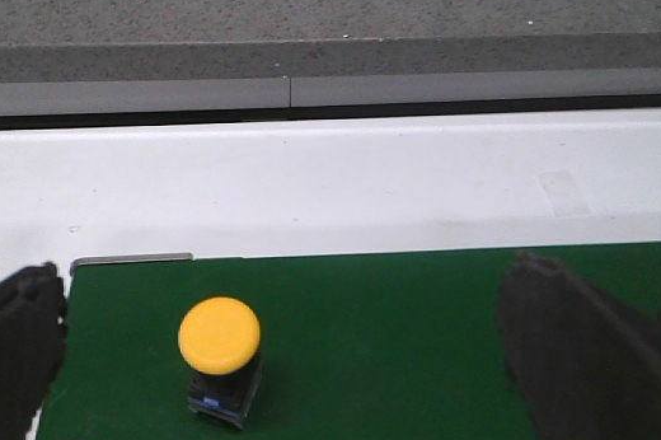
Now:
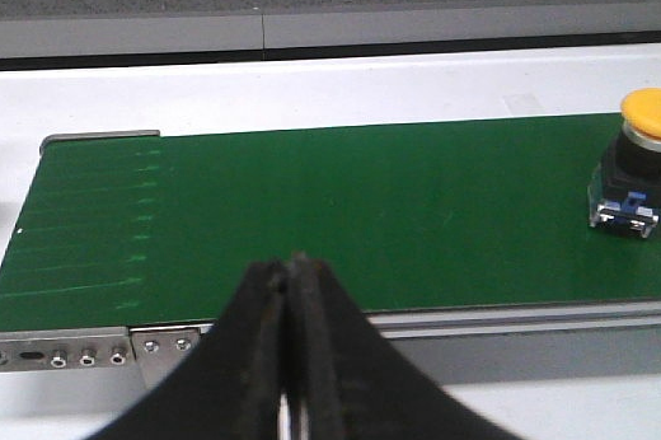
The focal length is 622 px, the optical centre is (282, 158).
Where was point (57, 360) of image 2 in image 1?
out of view
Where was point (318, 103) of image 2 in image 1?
[347, 178]
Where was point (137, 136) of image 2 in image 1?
[169, 261]
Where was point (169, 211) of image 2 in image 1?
hidden
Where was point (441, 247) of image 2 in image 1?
[486, 421]
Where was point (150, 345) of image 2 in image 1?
out of view
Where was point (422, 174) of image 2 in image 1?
[464, 321]
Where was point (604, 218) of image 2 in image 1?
hidden
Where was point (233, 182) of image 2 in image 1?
[270, 325]
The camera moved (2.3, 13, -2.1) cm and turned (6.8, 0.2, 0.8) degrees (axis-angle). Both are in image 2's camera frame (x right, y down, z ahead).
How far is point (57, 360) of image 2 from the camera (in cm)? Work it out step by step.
Same point in image 1: out of view, so can't triangulate
Estimated depth ~ 30.6 cm
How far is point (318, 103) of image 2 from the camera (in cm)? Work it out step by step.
Same point in image 1: (347, 178)
Lens distortion: small
With the camera's turn undone = (347, 178) rotated by (-6.8, -0.2, -0.8) degrees = (346, 252)
Disparity in y = 252 - 103 = 149 px
Pixels from centre = 252 - 158 = 94 px
Depth = (focal length * move down - pixels from centre * move ahead) / disparity = (622 * 13 - 94 * (-2.1)) / 149 = (8086 - (-197.4)) / 149 = 8283.4 / 149 = 55.6 cm
